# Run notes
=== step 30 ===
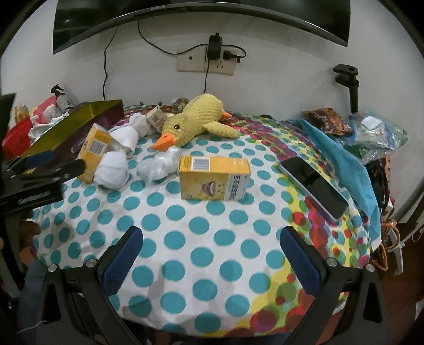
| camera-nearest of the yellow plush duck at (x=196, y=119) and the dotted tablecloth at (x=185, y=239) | The dotted tablecloth. |
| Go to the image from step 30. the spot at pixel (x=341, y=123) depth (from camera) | 0.329 m. |
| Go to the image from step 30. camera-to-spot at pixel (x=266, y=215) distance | 0.207 m. |
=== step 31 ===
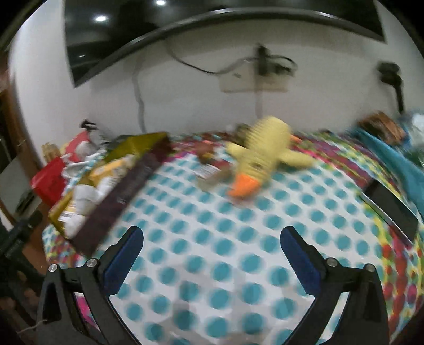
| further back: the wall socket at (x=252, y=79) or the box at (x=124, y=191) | The wall socket. |
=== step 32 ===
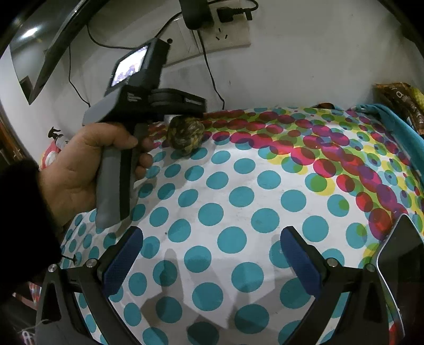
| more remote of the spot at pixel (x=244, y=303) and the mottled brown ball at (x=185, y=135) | The mottled brown ball at (x=185, y=135). |
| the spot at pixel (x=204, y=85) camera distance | 0.260 m. |
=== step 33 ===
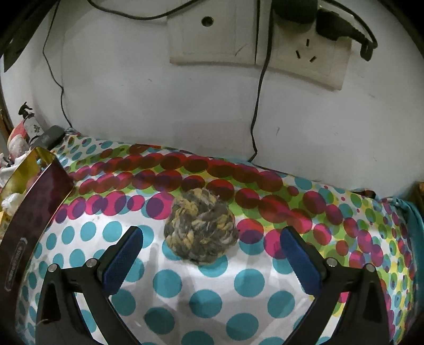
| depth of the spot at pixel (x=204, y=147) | 0.207 m. |
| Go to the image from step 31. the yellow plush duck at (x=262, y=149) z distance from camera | 0.242 m. |
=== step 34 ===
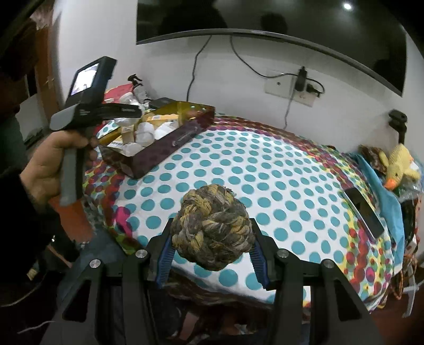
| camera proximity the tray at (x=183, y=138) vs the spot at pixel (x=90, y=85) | The spot at pixel (x=90, y=85). |
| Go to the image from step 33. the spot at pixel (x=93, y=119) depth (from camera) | 0.228 m. |
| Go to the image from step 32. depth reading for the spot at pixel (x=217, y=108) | 0.293 m. |
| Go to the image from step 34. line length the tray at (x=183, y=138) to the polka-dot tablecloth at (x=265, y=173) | 0.209 m. |
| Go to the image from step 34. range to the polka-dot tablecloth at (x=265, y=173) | 0.337 m. |
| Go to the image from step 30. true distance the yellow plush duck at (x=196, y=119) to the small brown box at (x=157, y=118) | 0.079 m. |
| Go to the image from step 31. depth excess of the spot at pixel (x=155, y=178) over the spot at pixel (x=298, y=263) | 0.256 m. |
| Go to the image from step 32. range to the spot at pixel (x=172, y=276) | 0.120 m. |
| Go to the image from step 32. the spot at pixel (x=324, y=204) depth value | 0.121 m. |
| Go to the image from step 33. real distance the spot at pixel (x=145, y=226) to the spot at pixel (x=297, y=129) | 0.182 m. |
